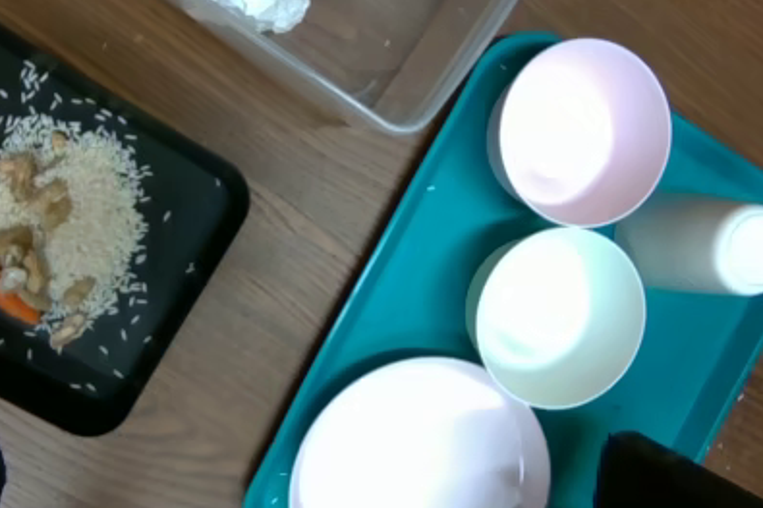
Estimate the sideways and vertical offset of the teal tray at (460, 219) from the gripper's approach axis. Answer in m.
0.110 right and 0.112 down
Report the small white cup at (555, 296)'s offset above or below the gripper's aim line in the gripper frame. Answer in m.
0.160 down
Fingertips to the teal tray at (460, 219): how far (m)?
0.365
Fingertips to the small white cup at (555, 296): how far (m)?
0.386
